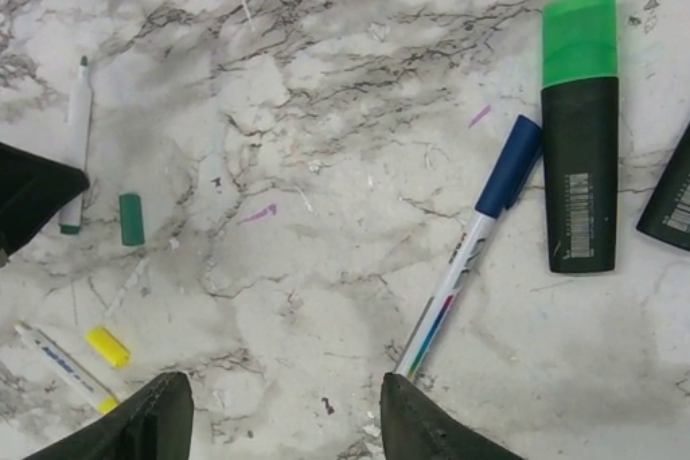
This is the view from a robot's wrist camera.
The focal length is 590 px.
Operator: Which direction should the gripper move sideways to line up with the green pen cap at pixel column 580, row 16?
Options: right | left
Robot: right
Operator: To place the green pen cap at pixel column 580, row 16 at the blue cap at pixel column 521, row 154, would a person move it down or up in the picture?
Options: up | down
Robot: down
Operator: Tell me: which way should the gripper move sideways to avoid the blue cap at pixel column 521, row 154, left or right?
Options: right | left
Robot: left
